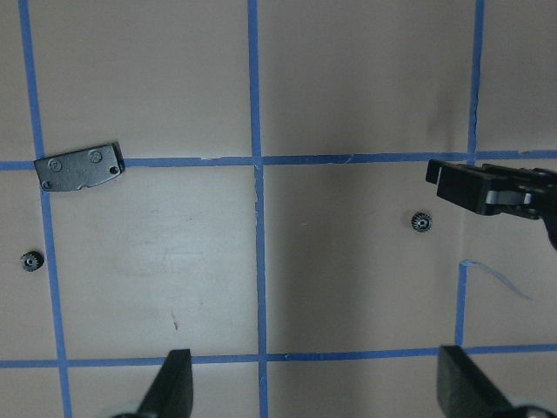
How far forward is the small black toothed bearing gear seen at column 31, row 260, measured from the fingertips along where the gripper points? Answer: That'd be 11.7 in.
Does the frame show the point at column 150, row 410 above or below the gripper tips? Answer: In the frame, the point at column 150, row 410 is below the gripper tips.
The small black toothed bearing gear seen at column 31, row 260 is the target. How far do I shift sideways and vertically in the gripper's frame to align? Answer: Shift 11.8 in to the left and 1.3 in down.
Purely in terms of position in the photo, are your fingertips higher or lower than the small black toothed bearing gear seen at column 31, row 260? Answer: The fingertips are lower in the photo.
